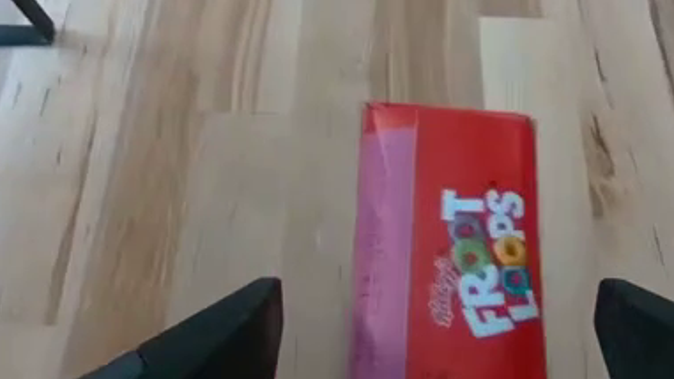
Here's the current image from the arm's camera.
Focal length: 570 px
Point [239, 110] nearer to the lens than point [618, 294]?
no
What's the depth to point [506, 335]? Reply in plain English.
Estimated at 4.0 inches.
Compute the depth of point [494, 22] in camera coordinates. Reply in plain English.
It's roughly 11.1 inches from the lens.
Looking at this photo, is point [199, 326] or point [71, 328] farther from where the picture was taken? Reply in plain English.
point [71, 328]
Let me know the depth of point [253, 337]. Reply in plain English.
Maybe 3.5 inches.
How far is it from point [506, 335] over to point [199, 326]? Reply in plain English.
roughly 2.1 inches
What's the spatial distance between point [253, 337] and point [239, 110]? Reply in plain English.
About 7.6 inches apart.
